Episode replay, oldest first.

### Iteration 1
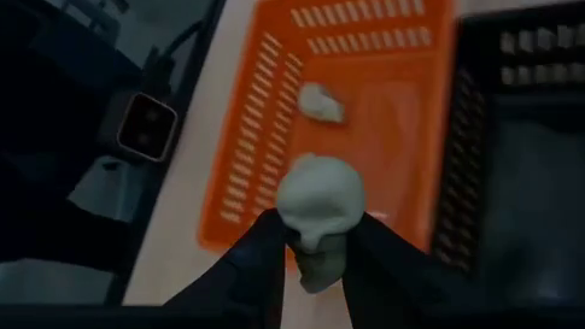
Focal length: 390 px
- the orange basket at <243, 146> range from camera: 223 millimetres.
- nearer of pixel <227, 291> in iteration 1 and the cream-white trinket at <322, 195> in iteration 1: Pixel <227, 291> in iteration 1.

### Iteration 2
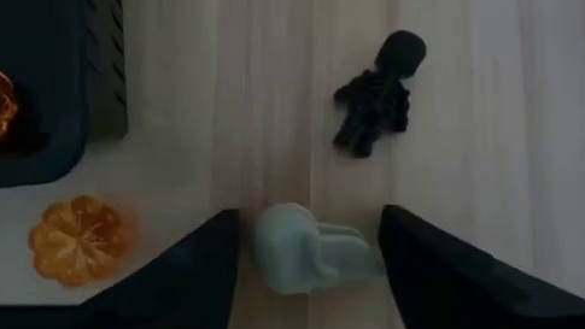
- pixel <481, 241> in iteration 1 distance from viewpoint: 194 millimetres.
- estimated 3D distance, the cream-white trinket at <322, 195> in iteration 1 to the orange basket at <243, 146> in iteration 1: 130 millimetres.
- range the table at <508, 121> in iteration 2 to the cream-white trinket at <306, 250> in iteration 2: 68 millimetres.
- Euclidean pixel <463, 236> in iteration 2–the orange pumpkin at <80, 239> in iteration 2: 102 millimetres.
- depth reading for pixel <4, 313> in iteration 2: 35 millimetres.
